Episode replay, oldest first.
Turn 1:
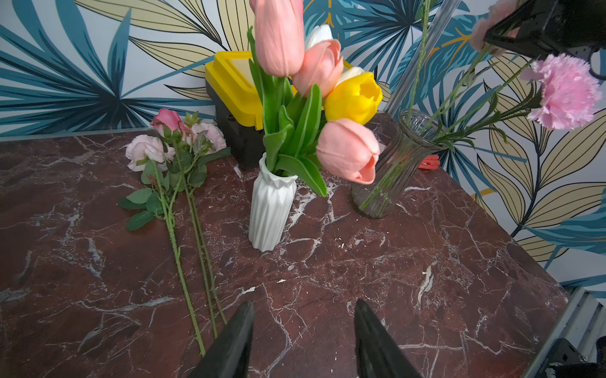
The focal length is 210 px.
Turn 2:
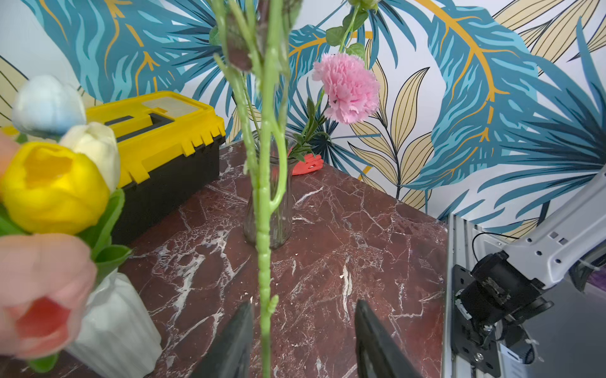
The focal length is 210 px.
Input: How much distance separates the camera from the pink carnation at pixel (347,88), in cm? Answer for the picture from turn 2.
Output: 19.0 cm.
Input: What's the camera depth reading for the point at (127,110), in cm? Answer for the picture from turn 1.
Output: 47.6 cm.
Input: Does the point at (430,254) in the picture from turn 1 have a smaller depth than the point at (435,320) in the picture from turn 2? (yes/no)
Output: No.
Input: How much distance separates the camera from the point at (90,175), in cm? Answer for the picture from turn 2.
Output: 9.3 cm.
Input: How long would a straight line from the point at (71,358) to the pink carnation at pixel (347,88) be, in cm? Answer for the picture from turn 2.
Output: 45.3 cm.
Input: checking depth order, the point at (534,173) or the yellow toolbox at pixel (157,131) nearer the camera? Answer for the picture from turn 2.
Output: The yellow toolbox at pixel (157,131).
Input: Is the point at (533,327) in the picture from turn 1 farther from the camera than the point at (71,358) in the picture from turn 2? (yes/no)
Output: Yes.
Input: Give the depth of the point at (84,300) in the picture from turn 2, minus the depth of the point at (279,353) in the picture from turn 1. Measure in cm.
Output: -22.8 cm.
